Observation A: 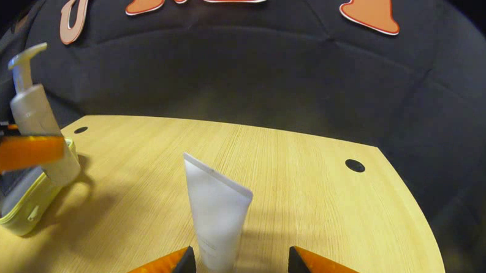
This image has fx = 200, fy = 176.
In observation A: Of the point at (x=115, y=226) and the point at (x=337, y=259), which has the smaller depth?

the point at (x=337, y=259)

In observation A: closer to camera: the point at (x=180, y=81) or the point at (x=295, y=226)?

Going with the point at (x=295, y=226).

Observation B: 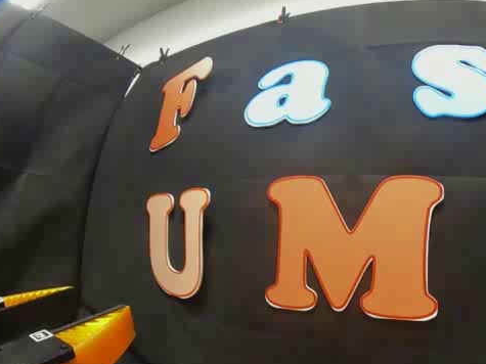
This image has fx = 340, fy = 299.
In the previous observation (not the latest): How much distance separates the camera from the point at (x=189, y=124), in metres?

Roughly 0.554 meters.

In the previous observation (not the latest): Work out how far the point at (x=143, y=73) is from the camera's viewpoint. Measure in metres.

Maybe 0.505 meters.

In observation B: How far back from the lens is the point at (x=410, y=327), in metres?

0.493 meters or so.

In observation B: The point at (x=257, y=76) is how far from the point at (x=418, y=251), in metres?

I get 0.667 meters.

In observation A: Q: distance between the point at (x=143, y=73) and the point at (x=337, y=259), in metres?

I'd say 0.651 meters.

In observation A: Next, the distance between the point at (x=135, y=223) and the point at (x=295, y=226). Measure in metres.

Best guess: 0.233 meters.

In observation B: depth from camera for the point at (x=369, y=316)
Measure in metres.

About 0.548 meters.

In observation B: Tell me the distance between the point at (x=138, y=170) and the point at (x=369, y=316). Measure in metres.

They're about 0.906 meters apart.

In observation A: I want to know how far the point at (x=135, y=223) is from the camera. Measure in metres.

0.228 meters or so.

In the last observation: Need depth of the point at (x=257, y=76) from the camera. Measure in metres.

Its depth is about 0.885 meters.

